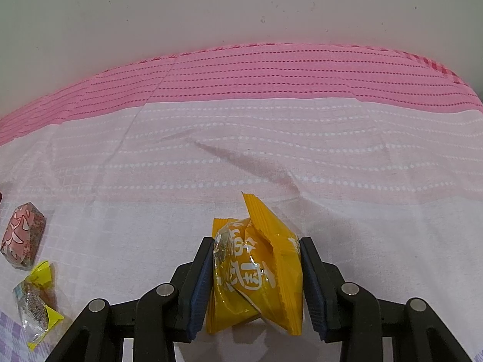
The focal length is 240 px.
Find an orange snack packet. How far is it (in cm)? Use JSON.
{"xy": [257, 260], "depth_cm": 8.6}
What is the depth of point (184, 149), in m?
0.178
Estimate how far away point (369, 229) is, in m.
0.129
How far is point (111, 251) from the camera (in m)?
0.125
